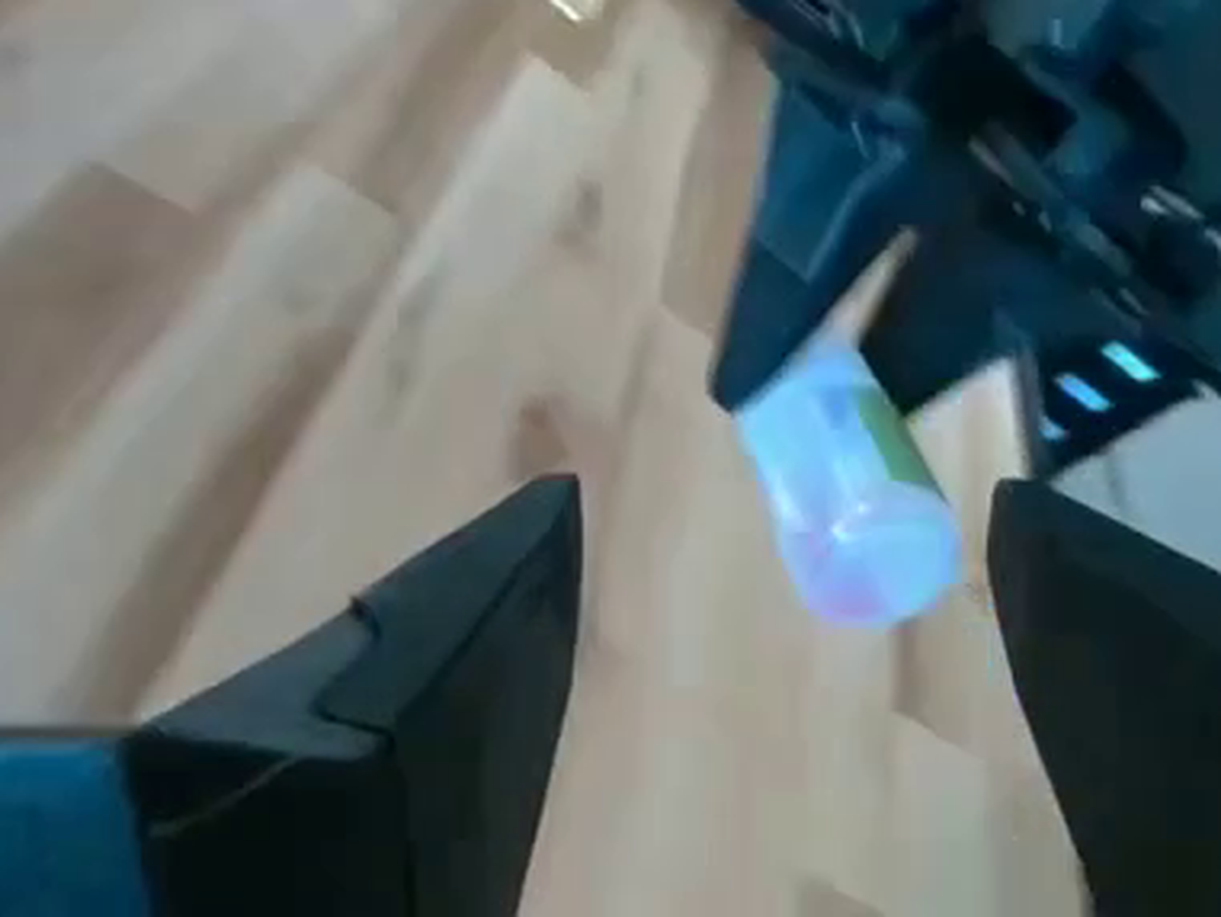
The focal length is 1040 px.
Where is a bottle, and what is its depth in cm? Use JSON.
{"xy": [857, 504], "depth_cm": 20.7}
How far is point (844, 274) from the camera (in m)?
0.23
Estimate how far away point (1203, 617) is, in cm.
7.5
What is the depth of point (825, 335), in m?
0.23
